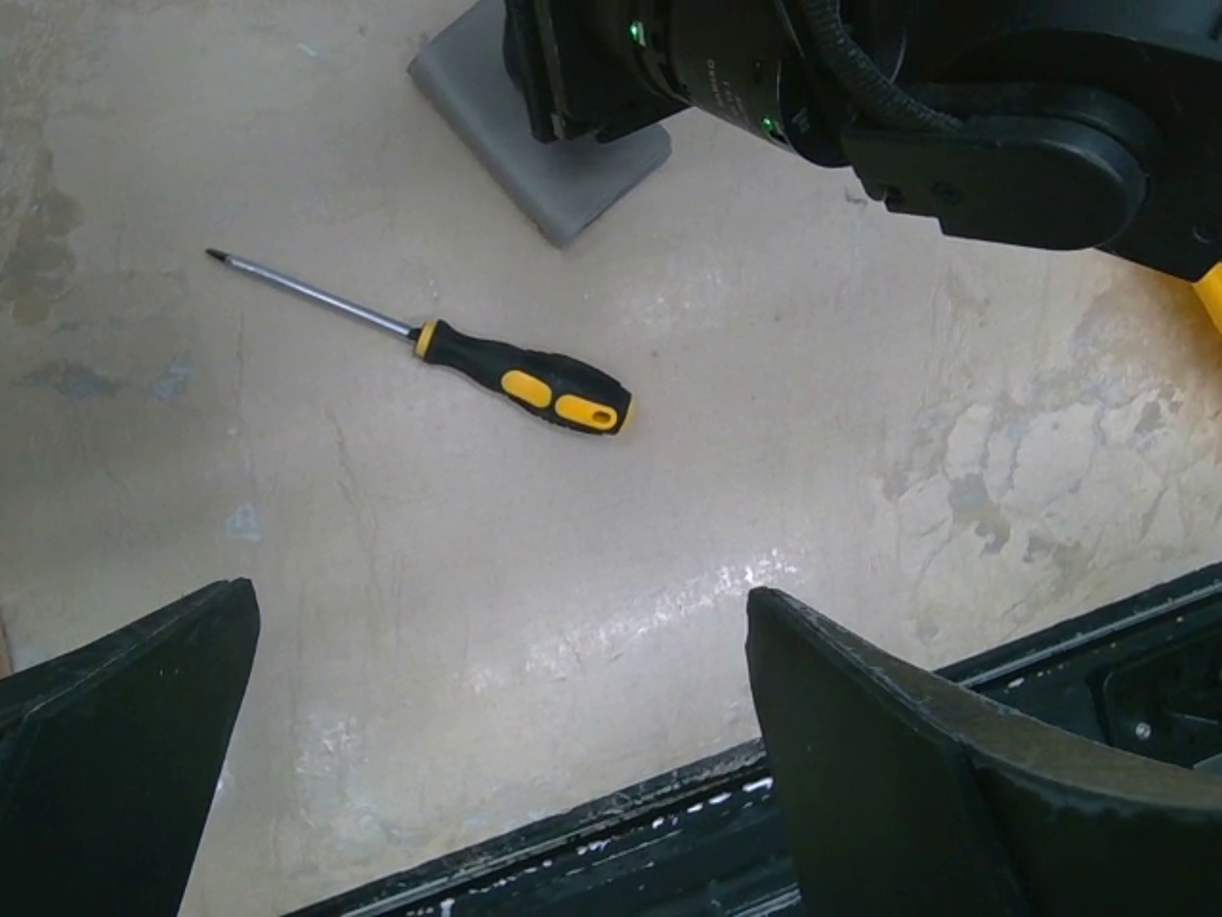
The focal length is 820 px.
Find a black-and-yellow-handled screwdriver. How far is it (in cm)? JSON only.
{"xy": [554, 386], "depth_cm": 36.6}
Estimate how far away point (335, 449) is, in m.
0.374
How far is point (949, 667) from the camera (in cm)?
44.6
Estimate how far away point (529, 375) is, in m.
0.366
